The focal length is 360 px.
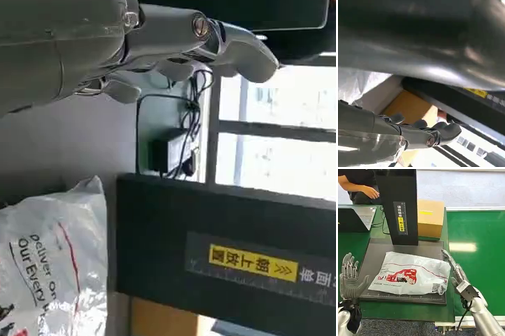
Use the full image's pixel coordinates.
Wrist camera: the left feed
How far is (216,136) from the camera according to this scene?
221.1 cm

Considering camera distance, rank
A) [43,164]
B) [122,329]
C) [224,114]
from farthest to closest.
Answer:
1. [224,114]
2. [122,329]
3. [43,164]

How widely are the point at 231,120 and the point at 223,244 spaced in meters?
1.882

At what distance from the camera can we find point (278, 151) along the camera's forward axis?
2.061 meters

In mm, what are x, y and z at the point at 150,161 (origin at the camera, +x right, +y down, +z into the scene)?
(-24, -9, 510)

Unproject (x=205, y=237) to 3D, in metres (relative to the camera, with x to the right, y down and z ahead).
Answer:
(0.038, 0.071, 0.361)

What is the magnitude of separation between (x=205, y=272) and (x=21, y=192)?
196 millimetres

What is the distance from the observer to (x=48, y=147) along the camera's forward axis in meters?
0.293

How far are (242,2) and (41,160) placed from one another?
22.7cm

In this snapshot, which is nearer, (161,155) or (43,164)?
(43,164)

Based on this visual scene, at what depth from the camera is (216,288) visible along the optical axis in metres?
0.364

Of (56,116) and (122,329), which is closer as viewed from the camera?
(56,116)

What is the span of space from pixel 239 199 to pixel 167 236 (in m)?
0.088

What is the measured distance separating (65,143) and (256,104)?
1.913m

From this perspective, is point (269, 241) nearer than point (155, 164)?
Yes

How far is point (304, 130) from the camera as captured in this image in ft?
6.457

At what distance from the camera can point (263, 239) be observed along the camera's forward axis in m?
0.336

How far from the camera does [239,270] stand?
351 mm

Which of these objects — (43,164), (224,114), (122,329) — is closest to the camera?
(43,164)

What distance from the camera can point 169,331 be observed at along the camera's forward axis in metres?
0.471

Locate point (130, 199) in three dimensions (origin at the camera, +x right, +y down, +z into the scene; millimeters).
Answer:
(-40, 34, 388)

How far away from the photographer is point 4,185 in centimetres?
25.8

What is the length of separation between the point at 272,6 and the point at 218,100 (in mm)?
1892
